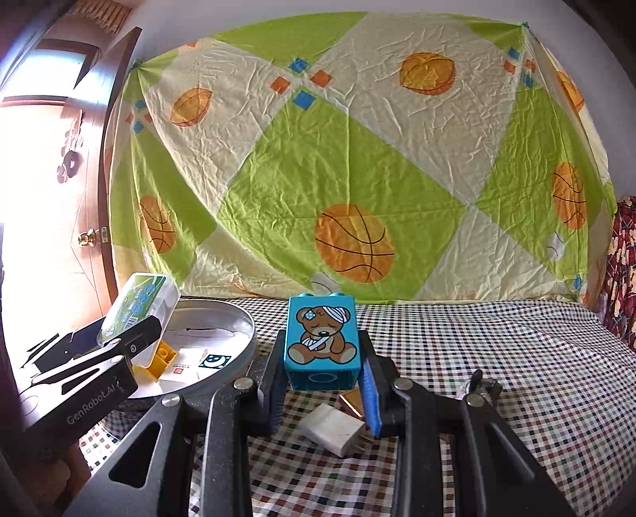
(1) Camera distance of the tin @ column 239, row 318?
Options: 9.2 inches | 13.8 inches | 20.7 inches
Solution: 13.8 inches
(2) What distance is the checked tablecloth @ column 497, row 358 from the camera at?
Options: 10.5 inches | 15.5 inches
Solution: 10.5 inches
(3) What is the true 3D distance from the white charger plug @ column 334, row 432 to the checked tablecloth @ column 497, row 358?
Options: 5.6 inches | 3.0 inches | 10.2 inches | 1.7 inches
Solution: 10.2 inches
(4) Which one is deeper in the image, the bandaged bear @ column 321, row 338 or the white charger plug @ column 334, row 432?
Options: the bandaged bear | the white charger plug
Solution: the white charger plug
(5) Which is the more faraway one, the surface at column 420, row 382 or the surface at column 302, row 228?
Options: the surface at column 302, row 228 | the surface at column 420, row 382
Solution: the surface at column 302, row 228
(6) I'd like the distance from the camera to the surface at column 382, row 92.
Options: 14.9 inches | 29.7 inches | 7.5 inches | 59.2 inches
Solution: 14.9 inches
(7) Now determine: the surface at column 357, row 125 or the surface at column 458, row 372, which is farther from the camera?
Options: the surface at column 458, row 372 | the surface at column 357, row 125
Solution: the surface at column 357, row 125
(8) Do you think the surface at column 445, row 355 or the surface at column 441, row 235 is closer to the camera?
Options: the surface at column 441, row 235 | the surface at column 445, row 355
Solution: the surface at column 445, row 355
